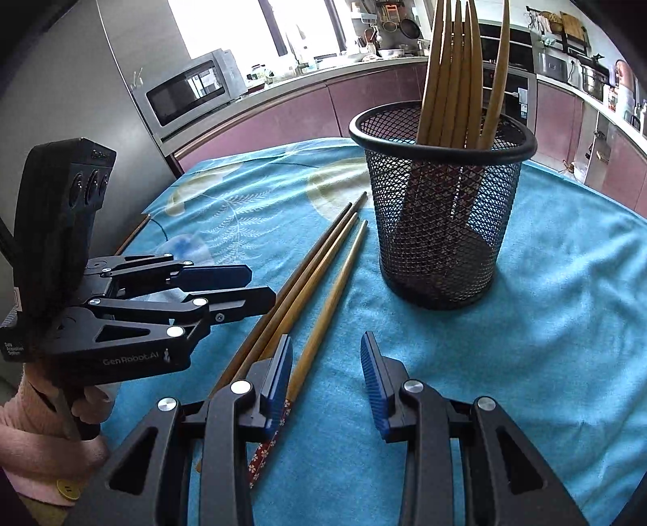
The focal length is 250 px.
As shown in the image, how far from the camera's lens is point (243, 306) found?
0.132m

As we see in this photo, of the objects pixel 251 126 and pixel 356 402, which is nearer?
pixel 356 402

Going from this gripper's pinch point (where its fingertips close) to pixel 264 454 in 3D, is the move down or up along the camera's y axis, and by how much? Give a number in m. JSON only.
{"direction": "down", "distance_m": 0.055}

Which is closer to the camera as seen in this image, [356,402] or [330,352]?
[356,402]

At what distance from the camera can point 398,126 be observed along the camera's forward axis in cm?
12.2

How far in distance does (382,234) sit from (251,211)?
17.5 cm

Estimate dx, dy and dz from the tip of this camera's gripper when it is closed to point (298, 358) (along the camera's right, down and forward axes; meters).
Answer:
(-0.017, 0.010, 0.012)

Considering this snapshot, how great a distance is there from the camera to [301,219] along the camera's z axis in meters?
0.228

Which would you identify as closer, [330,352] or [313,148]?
[330,352]

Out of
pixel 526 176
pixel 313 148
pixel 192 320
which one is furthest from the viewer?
pixel 313 148

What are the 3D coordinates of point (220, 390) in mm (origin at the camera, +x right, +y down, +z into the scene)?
(-36, 39, 75)

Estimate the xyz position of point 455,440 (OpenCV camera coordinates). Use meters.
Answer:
(0.062, 0.075, 0.087)

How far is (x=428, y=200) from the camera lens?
0.089m

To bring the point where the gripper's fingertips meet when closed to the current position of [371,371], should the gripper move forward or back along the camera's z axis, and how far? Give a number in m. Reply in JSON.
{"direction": "back", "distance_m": 0.032}

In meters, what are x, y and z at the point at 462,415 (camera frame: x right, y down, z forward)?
(0.047, 0.046, 0.067)

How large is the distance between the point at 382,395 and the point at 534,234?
7.19 inches

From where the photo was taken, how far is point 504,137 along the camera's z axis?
89 millimetres

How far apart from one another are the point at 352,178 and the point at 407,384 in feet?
0.727

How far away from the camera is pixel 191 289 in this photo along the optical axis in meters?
0.159

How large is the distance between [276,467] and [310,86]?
1.143 meters

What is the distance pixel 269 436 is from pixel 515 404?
0.119 m

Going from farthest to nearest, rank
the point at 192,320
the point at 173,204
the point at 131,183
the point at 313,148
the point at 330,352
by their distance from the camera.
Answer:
the point at 131,183 > the point at 173,204 > the point at 313,148 > the point at 330,352 > the point at 192,320

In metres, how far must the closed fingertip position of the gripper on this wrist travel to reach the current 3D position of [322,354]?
0.012

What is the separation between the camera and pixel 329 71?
0.822 m

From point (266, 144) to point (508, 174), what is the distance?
905 millimetres

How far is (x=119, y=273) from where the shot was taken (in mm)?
122

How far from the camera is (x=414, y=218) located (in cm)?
10.2
